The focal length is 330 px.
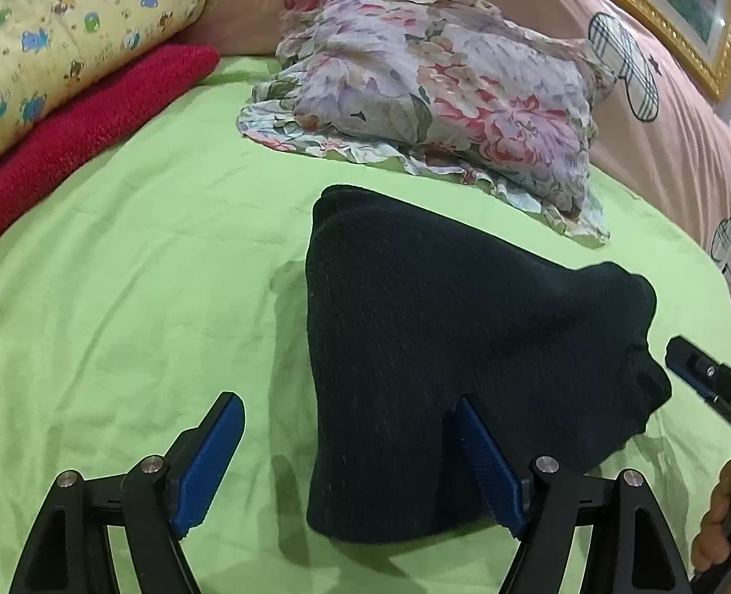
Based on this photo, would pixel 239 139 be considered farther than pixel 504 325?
Yes

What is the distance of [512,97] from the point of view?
0.290 m

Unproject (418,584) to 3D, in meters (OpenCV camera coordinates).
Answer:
(0.027, 0.135, 0.110)

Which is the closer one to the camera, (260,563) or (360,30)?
(260,563)

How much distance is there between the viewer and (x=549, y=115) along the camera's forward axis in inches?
11.80

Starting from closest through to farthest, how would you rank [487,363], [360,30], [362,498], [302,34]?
[362,498] → [487,363] → [360,30] → [302,34]

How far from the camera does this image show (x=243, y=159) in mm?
262

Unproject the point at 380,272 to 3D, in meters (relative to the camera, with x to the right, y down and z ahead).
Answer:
(0.006, -0.010, 0.134)

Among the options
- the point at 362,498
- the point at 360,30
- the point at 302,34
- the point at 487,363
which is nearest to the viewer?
the point at 362,498

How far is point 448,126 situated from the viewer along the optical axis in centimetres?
29.7

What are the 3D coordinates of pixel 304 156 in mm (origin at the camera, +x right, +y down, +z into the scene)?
(-56, -132, 286)

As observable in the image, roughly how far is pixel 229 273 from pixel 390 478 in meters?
0.149

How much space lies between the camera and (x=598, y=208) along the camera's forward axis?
1.233ft

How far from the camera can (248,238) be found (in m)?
0.209

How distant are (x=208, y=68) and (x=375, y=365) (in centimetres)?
44.8

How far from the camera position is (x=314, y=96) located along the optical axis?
0.300m

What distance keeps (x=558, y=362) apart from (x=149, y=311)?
22.2cm

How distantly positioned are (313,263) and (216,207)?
0.123 m

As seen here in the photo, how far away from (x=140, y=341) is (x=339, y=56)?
1.094 ft

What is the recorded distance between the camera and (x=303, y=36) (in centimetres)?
31.3

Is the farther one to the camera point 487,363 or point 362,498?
point 487,363

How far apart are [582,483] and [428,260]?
0.106 meters

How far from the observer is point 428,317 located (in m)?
0.130
